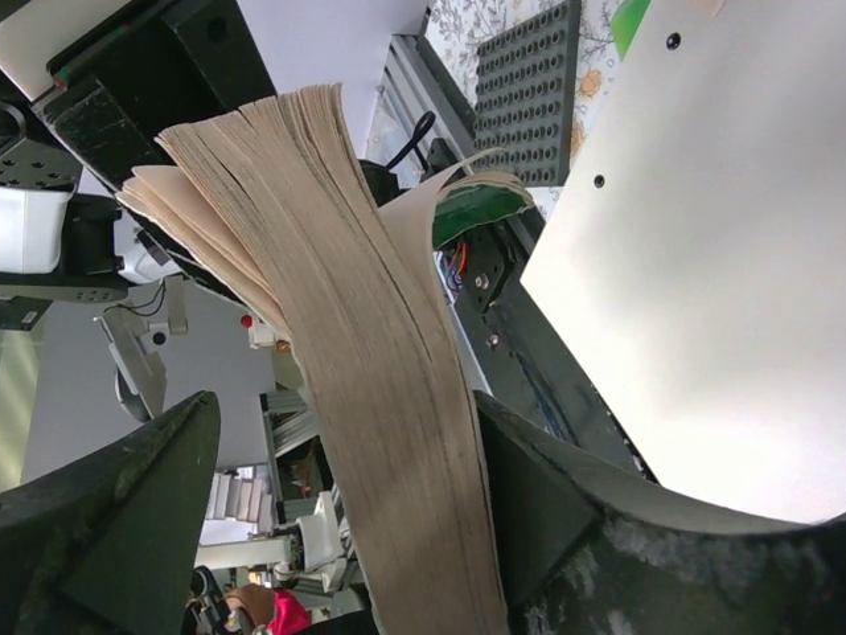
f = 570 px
**Dragging a cursor across the photo from the right edge to the left edge, which would it pass first, the dark grey studded baseplate or the thick tan book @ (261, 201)?**
the dark grey studded baseplate

**Sorting items by how far they are from the camera, farthest first, does the thick tan book come after the dark grey studded baseplate?**
yes

**Would shifting the thick tan book to the left, in the camera's view, reduce its clearance from the dark grey studded baseplate?**
no

**If the camera may only move in a straight line, which of the thick tan book or the dark grey studded baseplate is the shorter trip to bump?**
the thick tan book

